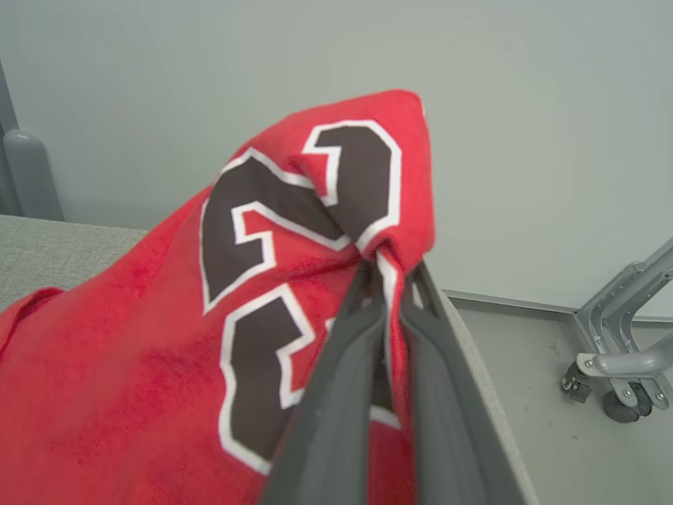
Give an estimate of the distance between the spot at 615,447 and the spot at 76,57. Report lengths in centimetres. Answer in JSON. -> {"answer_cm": 91}
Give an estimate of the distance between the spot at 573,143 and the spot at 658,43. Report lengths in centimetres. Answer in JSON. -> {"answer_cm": 15}
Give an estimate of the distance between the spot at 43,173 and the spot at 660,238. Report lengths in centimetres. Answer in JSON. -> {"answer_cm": 99}
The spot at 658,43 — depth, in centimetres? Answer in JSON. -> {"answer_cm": 38}
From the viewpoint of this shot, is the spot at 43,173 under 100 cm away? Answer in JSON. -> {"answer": true}
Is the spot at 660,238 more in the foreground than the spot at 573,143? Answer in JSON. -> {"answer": false}
